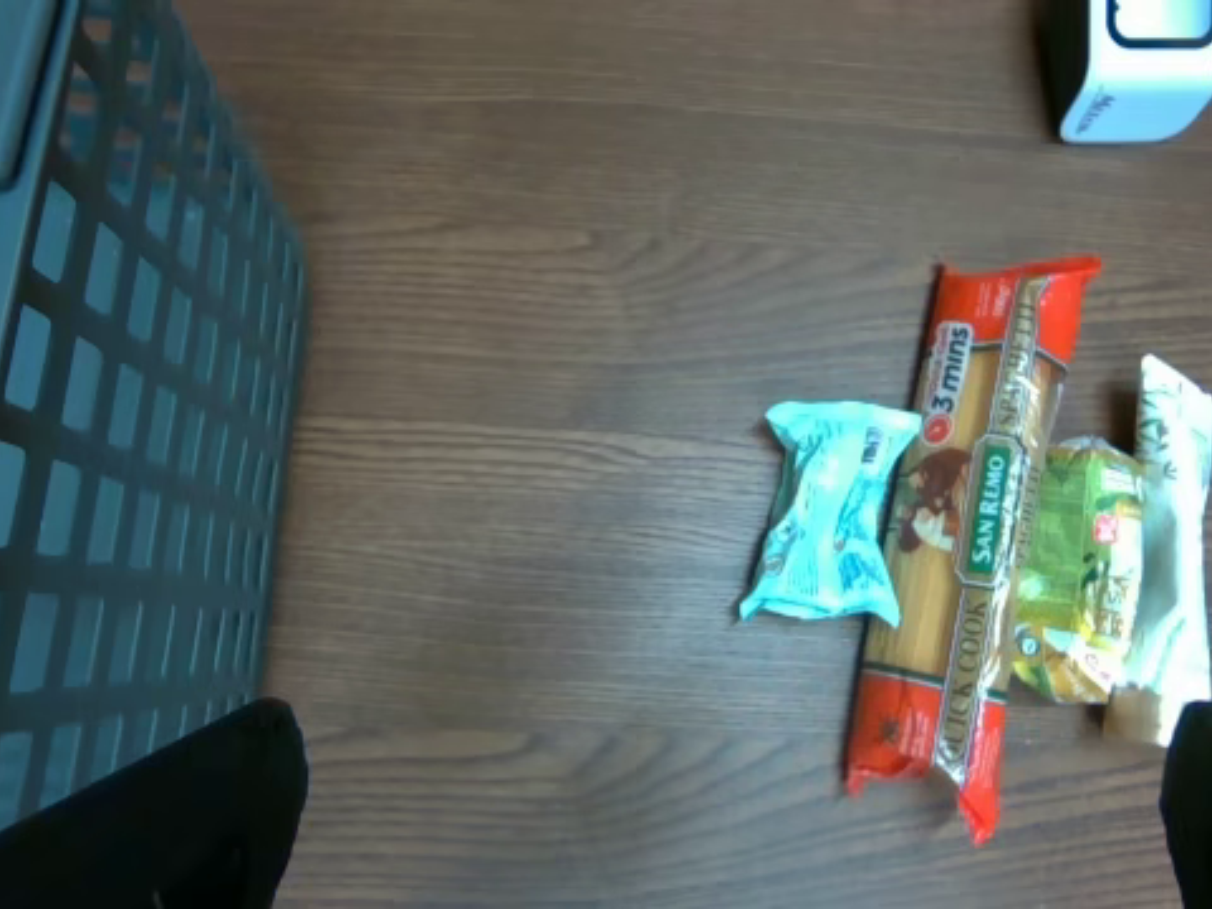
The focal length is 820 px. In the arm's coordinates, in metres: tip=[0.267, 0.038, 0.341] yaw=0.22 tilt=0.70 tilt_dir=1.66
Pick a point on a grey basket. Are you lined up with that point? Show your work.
Grey basket: at (107, 299)
Where the gripper would land if lowered vertically: (645, 676)
Gap right in the picture: about -0.166 m
Gap up in the picture: about 0.110 m
Picture right, in the arm's axes = (cos(yaw), sin(yaw)) = (cos(0.22), sin(0.22)) = (0.976, 0.218)
Picture up, in the arm's axes = (-sin(yaw), cos(yaw)) = (-0.218, 0.976)
Move = gap right * picture right + gap up * picture up = -0.166 * (0.976, 0.218) + 0.110 * (-0.218, 0.976) = (-0.186, 0.071) m
Goal = tip + move = (0.267, 0.038) + (-0.186, 0.071) = (0.081, 0.109) m
Distance to move = sqrt((-0.186)^2 + 0.071^2) = 0.199 m
Lined up (within 0.02 m)? 0.199 >= 0.02, so no
